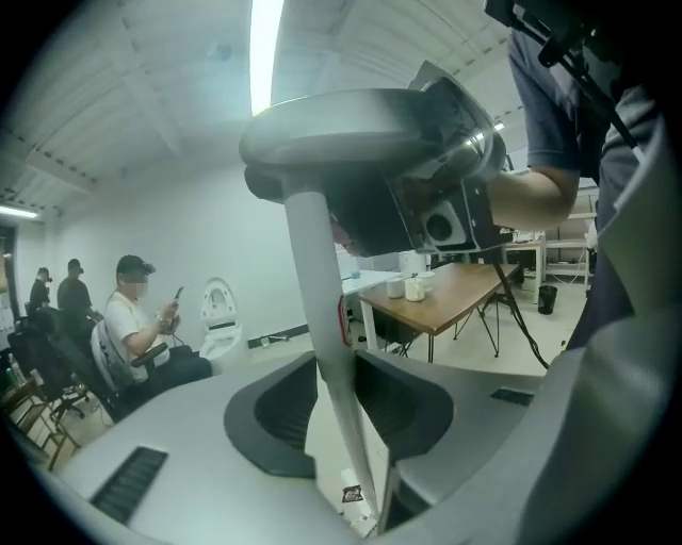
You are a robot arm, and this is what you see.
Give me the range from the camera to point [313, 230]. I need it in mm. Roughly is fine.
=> 90
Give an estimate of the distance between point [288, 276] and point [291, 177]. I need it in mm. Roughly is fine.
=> 2006
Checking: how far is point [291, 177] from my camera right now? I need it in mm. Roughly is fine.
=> 86
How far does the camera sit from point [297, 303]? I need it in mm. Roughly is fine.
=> 2055
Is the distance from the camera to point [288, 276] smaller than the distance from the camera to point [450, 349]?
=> no
